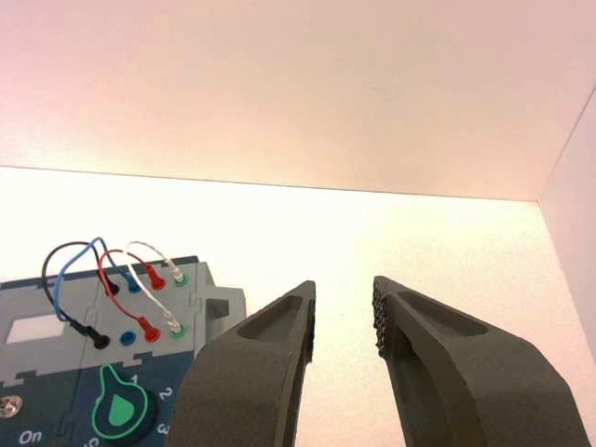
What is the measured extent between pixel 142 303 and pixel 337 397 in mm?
219

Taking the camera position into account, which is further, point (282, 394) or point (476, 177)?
point (476, 177)

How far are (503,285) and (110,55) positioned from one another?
566 millimetres

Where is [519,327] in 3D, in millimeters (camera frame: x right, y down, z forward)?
(256, 121, 442)

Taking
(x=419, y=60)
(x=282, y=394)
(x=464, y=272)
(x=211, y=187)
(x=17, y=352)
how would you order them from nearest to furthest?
(x=282, y=394)
(x=17, y=352)
(x=419, y=60)
(x=464, y=272)
(x=211, y=187)

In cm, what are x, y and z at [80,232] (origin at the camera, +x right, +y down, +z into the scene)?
(-30.5, 1.3, 57.1)

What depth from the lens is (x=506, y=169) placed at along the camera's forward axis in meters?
0.537

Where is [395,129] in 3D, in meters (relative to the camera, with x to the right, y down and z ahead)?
(0.129, -0.124, 0.517)

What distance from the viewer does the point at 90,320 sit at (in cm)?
38.4

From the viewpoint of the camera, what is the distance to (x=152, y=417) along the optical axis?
0.310 m

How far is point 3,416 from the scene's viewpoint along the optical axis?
32.9cm

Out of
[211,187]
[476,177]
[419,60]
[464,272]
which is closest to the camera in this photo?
[419,60]

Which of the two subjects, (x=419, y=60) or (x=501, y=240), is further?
(x=501, y=240)

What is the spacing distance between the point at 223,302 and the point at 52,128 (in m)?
0.416

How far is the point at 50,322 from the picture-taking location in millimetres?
385

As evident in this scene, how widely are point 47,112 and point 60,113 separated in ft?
0.068

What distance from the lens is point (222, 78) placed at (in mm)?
501

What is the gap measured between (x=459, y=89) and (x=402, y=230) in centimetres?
19.5

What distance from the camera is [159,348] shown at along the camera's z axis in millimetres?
360

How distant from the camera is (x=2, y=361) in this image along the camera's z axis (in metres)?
0.362

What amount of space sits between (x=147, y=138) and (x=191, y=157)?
66 mm

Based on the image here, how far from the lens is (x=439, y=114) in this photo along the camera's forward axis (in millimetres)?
492

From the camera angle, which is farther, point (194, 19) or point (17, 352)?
point (194, 19)
